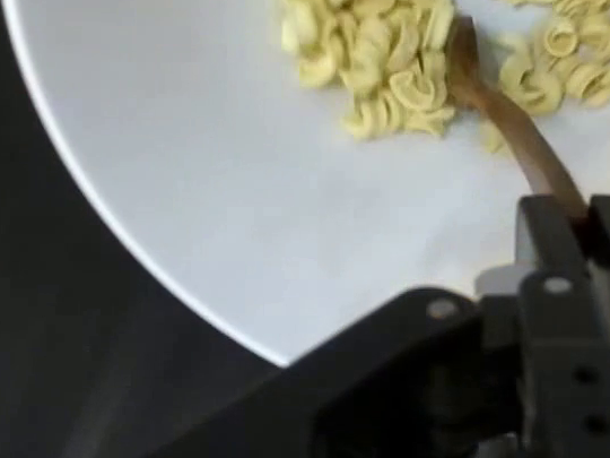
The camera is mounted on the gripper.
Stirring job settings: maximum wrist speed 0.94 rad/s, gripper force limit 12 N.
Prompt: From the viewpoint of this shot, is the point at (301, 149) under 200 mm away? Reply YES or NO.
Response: NO

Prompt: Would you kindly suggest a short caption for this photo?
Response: Robot gripper stirring pasta

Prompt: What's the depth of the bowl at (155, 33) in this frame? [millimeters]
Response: 291 mm

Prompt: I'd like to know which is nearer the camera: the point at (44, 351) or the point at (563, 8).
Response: the point at (563, 8)

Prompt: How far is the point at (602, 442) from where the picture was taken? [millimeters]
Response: 85 mm

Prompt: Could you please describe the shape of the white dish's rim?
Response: The rim of the white dish is smoothly curved, like part of a circle.

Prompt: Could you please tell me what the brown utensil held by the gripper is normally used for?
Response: Stirring or serving food

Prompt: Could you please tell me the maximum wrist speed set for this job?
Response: The maximum wrist speed is set to 0.94 rad/s.

